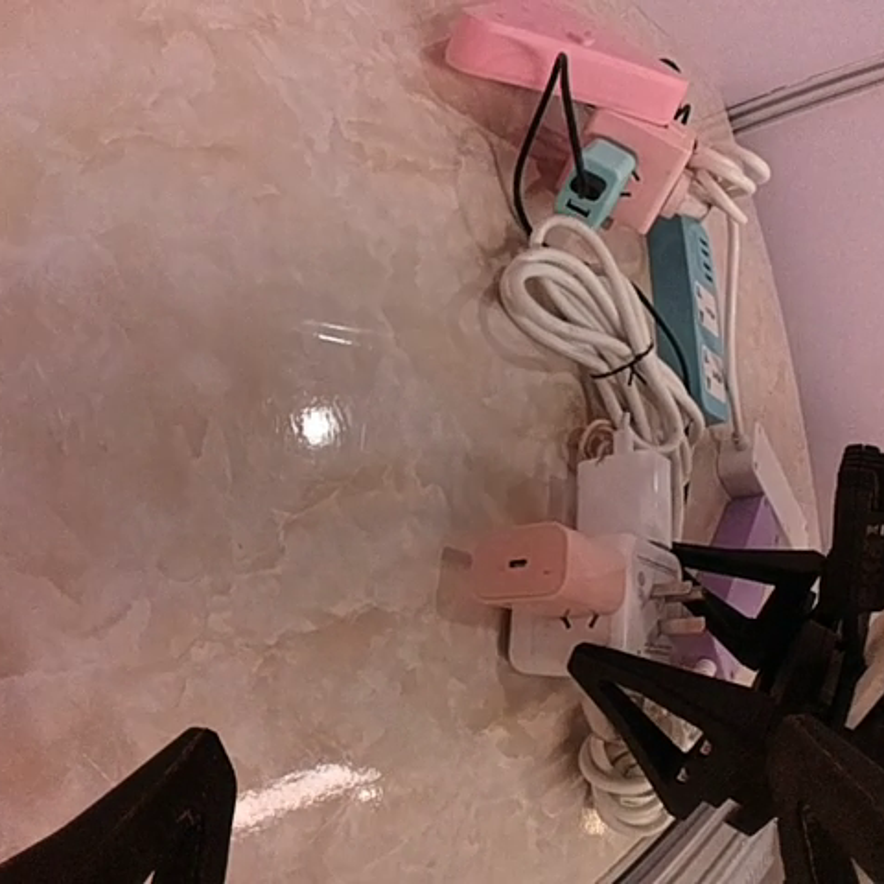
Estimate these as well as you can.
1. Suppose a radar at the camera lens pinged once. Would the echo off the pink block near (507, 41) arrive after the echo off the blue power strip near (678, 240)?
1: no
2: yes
1: no
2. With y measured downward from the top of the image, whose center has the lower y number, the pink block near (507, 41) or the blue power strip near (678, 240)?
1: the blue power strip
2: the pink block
2: the pink block
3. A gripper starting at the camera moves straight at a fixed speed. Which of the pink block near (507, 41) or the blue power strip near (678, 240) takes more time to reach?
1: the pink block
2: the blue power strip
2: the blue power strip
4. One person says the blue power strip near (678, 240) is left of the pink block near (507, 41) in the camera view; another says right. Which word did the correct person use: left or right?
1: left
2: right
2: right
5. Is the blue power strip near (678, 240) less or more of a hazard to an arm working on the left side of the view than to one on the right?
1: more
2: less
2: less
